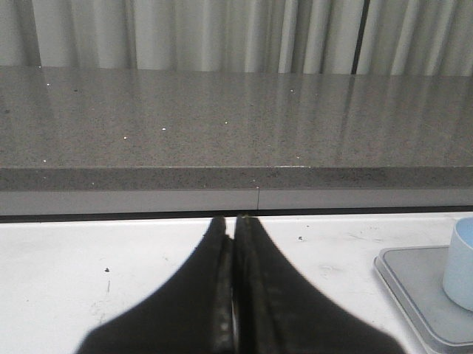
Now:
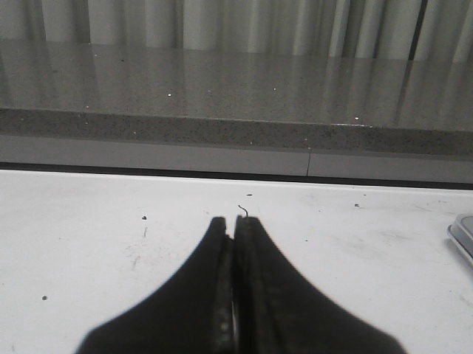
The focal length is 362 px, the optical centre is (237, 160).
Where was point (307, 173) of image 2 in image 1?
[257, 207]
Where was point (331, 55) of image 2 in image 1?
[281, 71]
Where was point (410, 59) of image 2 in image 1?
[353, 73]
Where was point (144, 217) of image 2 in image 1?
[107, 270]
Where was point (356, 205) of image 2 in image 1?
[300, 238]
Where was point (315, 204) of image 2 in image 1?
hidden
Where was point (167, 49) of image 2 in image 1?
[121, 71]
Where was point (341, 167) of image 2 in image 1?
[287, 201]
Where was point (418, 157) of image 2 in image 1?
[352, 189]
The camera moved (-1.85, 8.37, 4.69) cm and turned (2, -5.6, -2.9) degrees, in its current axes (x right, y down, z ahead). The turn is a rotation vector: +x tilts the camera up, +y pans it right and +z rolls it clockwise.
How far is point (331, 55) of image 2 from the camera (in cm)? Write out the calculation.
Same point in image 1: (281, 71)
Lens distortion: small
Corrected for the turn = (281, 71) rotated by (-2, 5.6, 2.9) degrees = (321, 86)
Shift in y = 86 − 55 = 31 px
Pixels from centre = 86 − 160 = -74 px
Depth = (focal length × move down − pixels from centre × move ahead) ÷ shift = (362 × 8.37 − (-74) × 4.69) ÷ 31 = (3029.94 − (-347.06)) ÷ 31 = 3377 ÷ 31 = 108.9 cm
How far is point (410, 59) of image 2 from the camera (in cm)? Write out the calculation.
Same point in image 1: (353, 73)
Lens distortion: small
Corrected for the turn = (353, 73) rotated by (-2, 5.6, 2.9) degrees = (396, 90)
Shift in y = 90 − 59 = 31 px
Pixels from centre = 90 − 160 = -70 px
Depth = (focal length × move down − pixels from centre × move ahead) ÷ shift = (362 × 8.37 − (-70) × 4.69) ÷ 31 = (3029.94 − (-328.3)) ÷ 31 = 3358.24 ÷ 31 = 108.3 cm
